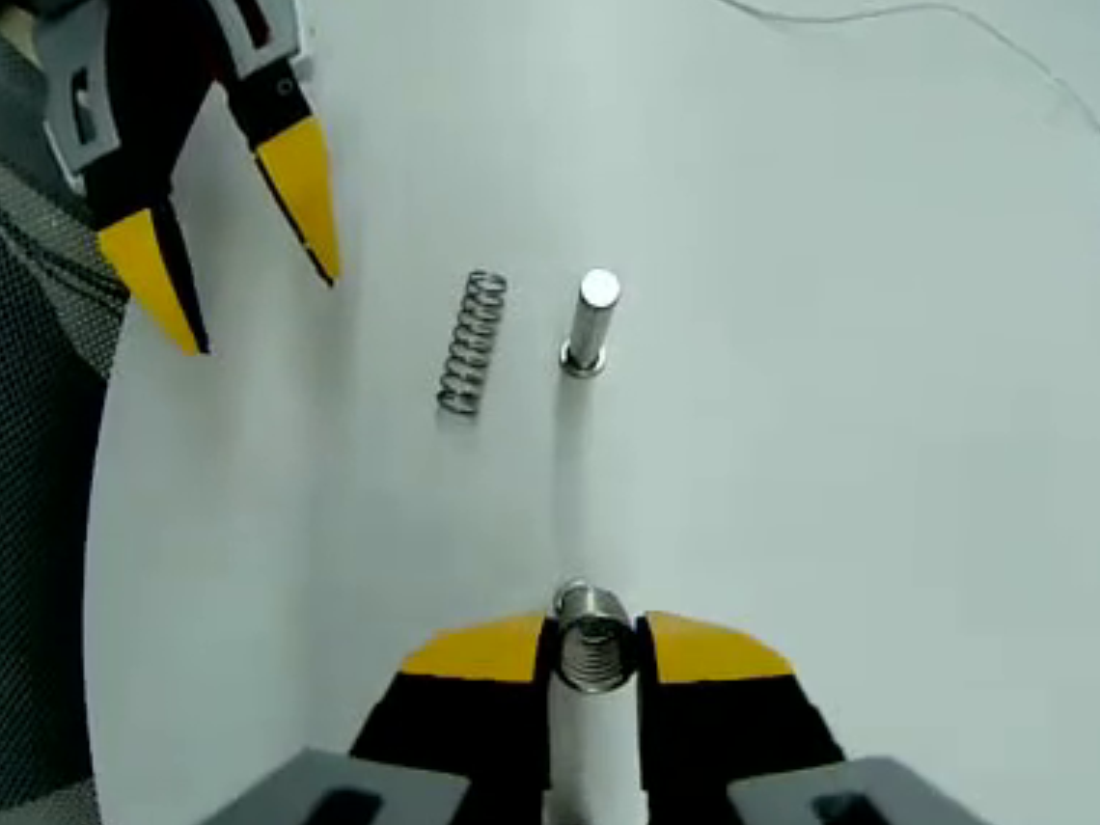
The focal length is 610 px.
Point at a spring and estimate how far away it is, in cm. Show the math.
Pixel: (481, 302)
Edge pixels: (454, 413), (489, 273)
Apparent span = sqrt((489 - 454)**2 + (413 - 273)**2) = 144 px
Real span ~ 5.3 cm
Depth = focal length * real span / apparent span = 610 * 5.3 / 144 = 22.5 cm
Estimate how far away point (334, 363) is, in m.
0.215
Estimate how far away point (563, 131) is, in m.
0.267
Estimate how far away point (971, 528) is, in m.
0.213
